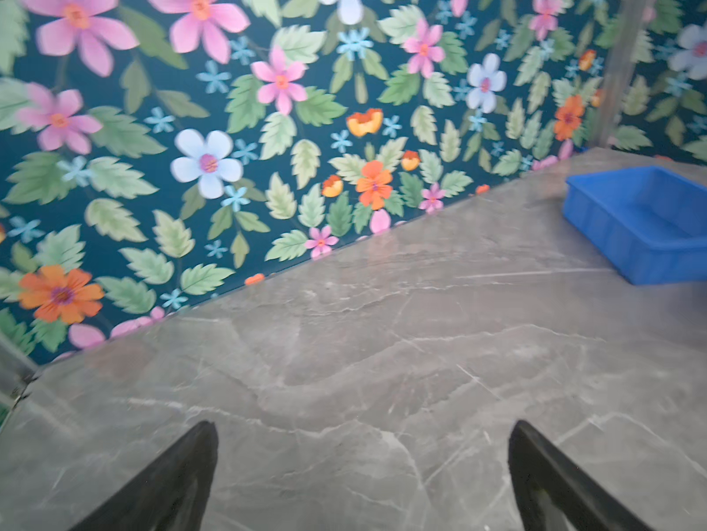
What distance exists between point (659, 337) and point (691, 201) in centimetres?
22.6

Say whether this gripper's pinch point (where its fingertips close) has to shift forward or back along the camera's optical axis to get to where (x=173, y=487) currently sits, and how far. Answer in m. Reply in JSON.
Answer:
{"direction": "back", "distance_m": 0.022}

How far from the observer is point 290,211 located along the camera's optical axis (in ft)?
1.654

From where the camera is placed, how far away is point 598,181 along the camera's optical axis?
460 millimetres

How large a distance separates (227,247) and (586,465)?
19.63 inches

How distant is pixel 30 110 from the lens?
1.122 ft

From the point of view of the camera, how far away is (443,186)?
1.975ft

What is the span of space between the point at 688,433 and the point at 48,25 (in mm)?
685

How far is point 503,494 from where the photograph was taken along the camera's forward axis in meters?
0.216

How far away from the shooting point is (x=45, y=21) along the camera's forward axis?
318mm

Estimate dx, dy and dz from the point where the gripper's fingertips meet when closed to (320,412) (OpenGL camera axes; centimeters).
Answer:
(-3.7, -8.6, -20.5)

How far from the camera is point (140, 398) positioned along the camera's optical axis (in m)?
0.358

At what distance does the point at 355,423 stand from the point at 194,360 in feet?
0.762

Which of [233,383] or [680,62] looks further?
[680,62]

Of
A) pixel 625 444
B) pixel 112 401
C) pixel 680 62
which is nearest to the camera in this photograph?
pixel 625 444

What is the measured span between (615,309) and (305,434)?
365 mm

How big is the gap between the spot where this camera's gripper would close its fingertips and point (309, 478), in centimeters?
20.2

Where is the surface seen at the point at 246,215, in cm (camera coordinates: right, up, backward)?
(-16.8, 7.4, -47.8)

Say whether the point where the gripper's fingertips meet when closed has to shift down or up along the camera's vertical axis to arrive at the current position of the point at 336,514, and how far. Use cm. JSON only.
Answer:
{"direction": "down", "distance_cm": 12.8}

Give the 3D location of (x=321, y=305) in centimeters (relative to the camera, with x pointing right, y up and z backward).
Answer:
(-4.6, -5.4, -42.8)

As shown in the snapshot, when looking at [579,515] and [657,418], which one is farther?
[657,418]

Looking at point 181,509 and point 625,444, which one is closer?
point 181,509

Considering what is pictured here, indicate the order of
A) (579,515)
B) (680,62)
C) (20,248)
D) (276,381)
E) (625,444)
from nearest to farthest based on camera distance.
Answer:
(579,515), (625,444), (276,381), (20,248), (680,62)

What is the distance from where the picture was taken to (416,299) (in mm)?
404

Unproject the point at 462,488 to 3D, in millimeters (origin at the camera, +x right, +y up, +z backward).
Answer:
(85, -161, -224)

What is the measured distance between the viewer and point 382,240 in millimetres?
545

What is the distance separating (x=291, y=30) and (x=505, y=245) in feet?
1.391
